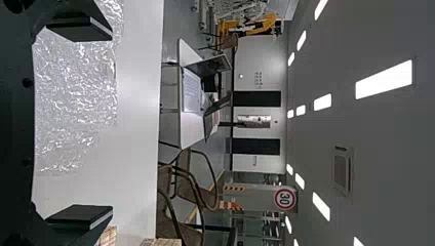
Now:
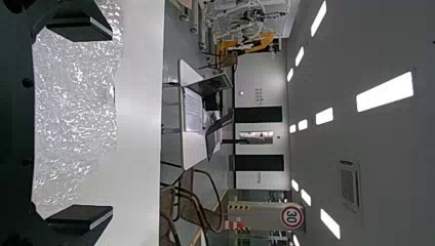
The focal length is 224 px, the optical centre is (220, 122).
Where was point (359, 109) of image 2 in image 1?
[357, 96]
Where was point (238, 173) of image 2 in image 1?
[235, 156]
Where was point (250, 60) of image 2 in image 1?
[251, 43]
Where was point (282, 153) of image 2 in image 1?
[279, 137]
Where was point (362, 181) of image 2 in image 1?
[355, 167]
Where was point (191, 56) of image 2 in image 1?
[191, 36]
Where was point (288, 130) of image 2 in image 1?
[286, 115]
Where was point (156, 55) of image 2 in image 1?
[156, 33]
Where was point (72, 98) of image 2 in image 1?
[75, 72]
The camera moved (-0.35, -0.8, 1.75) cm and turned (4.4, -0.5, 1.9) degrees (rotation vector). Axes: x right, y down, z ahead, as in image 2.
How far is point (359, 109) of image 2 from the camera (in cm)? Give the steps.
Match in image 1: (357, 96)
Lens distortion: small
Corrected for the turn = (357, 96) rotated by (-4.4, 0.5, -1.9) degrees = (358, 109)
Disparity in x = 358 - 359 = -1 px, too small to triangulate
Estimated depth ~ 330.3 cm
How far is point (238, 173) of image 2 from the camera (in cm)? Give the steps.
Match in image 1: (235, 156)
Lens distortion: small
Corrected for the turn = (235, 156) rotated by (-4.4, 0.5, -1.9) degrees = (239, 173)
Disparity in x = 239 - 238 = 1 px, too small to triangulate
Estimated depth ~ 761.3 cm
